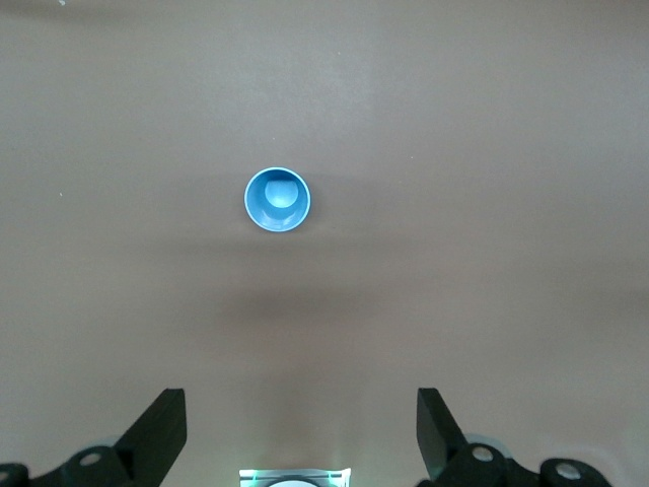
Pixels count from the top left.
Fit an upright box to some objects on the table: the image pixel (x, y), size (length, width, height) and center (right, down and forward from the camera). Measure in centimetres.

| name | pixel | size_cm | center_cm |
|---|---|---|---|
| blue cup | [278, 200] | [8.5, 8.2, 5.5] | [-6.5, -6.3, 55.3] |

